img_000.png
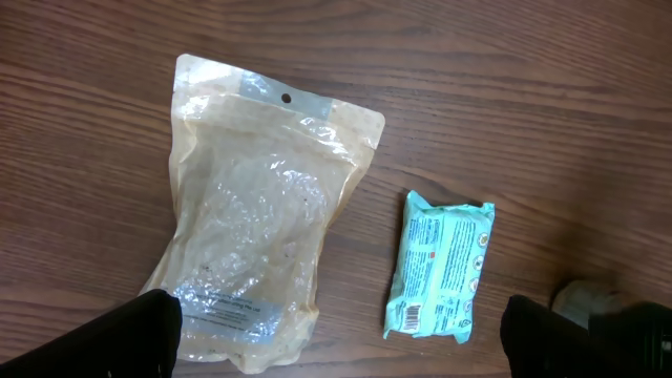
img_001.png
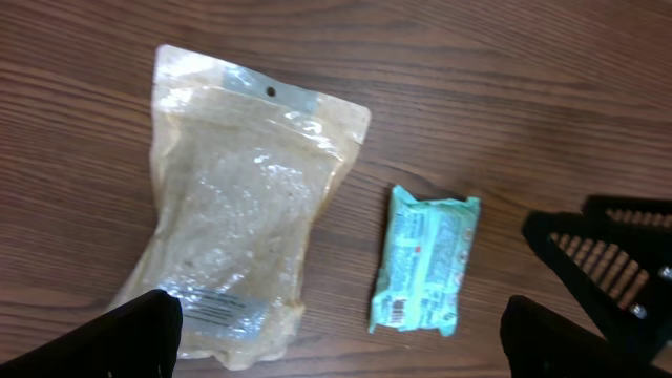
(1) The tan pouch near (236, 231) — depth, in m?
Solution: 0.244
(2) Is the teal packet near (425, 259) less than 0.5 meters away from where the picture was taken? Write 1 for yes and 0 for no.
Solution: 1
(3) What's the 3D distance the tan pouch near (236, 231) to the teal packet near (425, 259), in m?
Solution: 0.153
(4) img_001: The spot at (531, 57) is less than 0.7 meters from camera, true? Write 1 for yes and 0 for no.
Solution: 1
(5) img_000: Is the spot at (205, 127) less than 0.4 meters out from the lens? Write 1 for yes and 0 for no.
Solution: 1
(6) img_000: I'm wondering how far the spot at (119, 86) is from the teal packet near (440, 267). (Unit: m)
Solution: 0.292
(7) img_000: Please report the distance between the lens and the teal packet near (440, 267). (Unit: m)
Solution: 0.281
